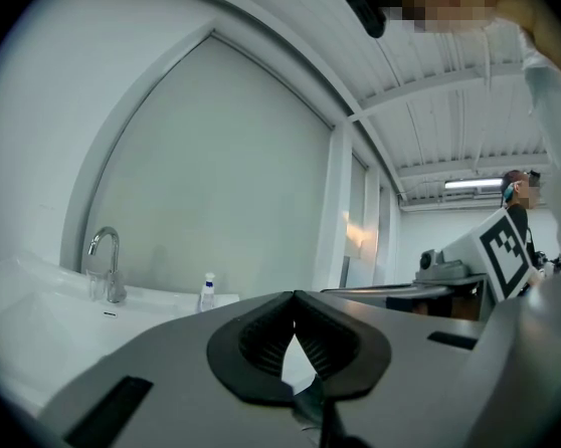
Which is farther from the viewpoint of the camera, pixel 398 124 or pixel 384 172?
pixel 384 172

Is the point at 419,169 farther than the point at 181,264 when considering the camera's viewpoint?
Yes

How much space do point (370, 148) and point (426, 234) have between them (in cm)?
265.0

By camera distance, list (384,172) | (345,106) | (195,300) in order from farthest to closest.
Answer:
(384,172) > (345,106) > (195,300)

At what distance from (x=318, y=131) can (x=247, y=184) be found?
39.70 inches

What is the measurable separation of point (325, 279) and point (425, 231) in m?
3.415

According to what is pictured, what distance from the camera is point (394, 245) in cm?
253.4

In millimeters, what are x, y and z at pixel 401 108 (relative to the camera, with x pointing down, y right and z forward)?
(-1380, 1408, 1201)

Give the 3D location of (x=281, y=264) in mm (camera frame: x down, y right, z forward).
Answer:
(280, 2, 1020)

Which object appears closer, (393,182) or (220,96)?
(220,96)

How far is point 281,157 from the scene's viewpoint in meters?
1.036

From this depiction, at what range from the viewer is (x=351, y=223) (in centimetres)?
172.3

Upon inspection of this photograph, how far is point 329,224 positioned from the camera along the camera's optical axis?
50.15 inches

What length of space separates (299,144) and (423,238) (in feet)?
12.098

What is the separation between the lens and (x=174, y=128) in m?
0.602

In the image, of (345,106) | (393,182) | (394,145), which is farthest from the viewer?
(393,182)

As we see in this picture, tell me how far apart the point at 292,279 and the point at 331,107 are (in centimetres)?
168.9

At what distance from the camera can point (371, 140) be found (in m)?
1.815

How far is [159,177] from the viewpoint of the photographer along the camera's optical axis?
581mm

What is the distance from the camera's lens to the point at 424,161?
1854 mm

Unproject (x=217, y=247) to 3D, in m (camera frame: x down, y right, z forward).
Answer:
(0.122, -0.327, 0.759)

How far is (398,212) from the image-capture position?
293.6cm

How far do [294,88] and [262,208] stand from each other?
117.9 centimetres
